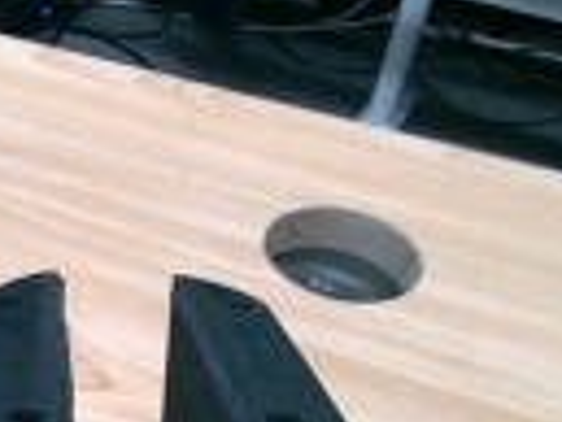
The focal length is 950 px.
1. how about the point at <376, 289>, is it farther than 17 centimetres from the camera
Yes
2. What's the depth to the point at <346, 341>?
28.1 centimetres
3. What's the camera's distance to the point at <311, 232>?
32.6 centimetres
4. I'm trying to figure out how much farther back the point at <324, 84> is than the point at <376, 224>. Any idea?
144.2 centimetres
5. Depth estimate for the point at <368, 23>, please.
186.5 centimetres
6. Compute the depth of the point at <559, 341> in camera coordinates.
29.9 centimetres
